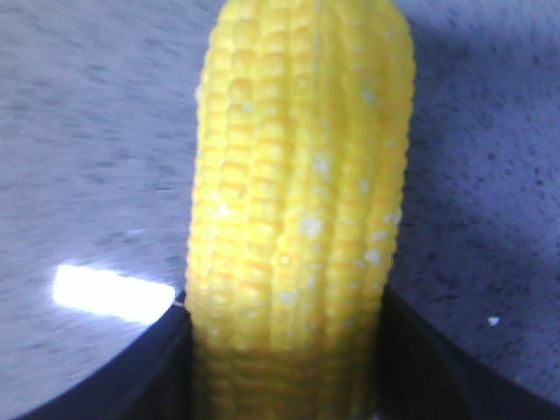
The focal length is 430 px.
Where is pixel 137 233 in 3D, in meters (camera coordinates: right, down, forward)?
(-0.051, 0.012, 0.158)

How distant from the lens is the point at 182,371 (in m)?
0.075

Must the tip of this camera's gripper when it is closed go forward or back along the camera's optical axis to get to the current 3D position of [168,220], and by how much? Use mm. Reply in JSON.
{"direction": "forward", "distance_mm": 41}

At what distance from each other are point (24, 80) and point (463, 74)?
0.519ft

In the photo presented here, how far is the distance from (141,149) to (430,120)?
0.104 meters

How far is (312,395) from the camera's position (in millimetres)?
88

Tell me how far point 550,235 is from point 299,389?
11.4 centimetres

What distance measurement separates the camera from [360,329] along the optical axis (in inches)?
3.65

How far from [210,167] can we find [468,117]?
0.103m

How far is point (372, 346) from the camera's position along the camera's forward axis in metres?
0.082

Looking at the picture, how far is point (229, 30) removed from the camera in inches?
3.61

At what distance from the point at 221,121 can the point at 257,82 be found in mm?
11

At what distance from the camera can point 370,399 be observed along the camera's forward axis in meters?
0.067

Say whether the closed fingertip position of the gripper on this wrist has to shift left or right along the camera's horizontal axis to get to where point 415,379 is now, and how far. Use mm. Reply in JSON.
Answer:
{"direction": "right", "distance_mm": 20}

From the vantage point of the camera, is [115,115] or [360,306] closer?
[360,306]

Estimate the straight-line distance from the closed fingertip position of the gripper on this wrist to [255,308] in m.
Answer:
0.032

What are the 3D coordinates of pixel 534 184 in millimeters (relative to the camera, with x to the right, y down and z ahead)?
(90, -5, 152)

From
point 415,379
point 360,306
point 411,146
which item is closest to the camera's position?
point 415,379

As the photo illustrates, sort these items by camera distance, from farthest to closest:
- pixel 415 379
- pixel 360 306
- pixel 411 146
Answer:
pixel 411 146
pixel 360 306
pixel 415 379

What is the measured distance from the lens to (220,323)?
91mm

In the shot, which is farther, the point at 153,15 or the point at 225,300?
the point at 153,15

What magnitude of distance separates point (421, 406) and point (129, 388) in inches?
1.75

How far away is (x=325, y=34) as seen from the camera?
86mm

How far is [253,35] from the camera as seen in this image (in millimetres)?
89

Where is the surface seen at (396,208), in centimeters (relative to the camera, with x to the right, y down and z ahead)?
(2.6, 0.2, 9.5)

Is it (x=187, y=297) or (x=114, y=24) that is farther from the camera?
(x=114, y=24)

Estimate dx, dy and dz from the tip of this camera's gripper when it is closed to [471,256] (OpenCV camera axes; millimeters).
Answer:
(65, -12, 36)
